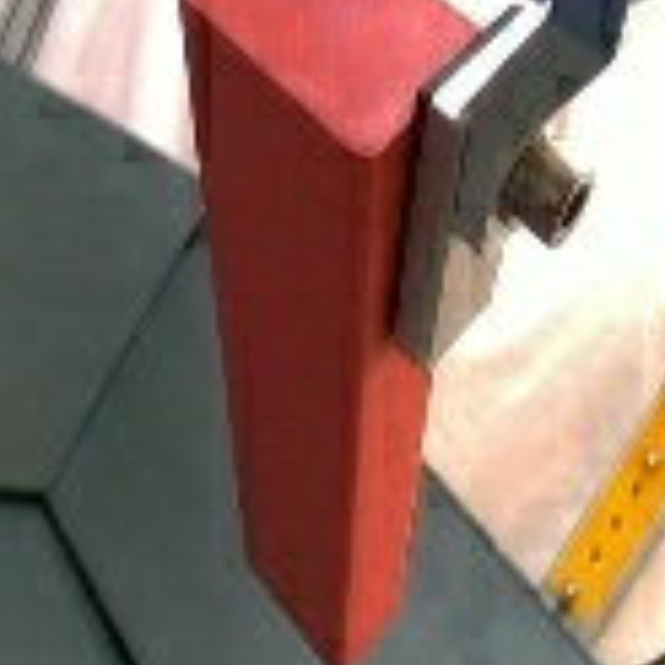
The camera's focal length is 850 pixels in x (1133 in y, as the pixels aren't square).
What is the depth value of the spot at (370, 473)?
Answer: approximately 6.2 in
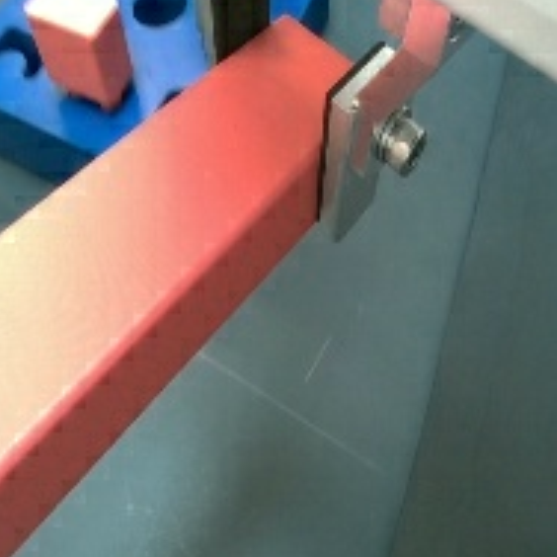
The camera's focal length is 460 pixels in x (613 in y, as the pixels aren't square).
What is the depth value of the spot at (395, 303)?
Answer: approximately 12.0 in
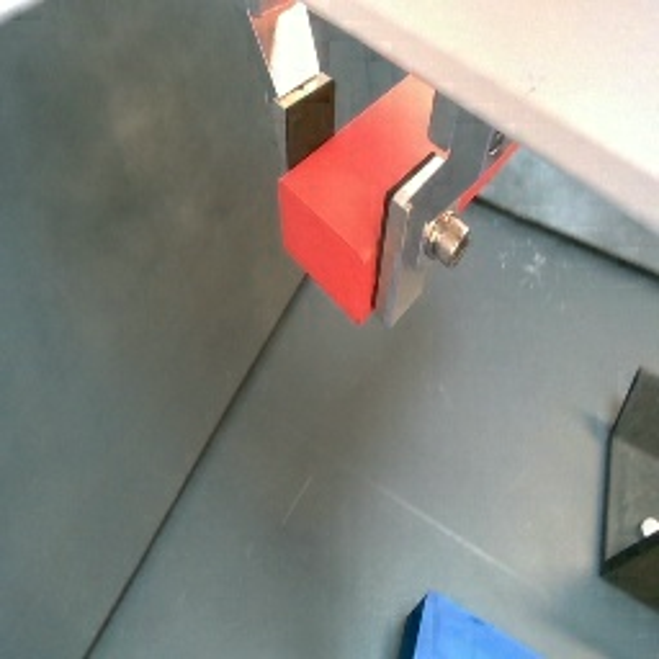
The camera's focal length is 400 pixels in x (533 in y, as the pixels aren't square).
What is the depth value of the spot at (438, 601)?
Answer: approximately 7.6 in
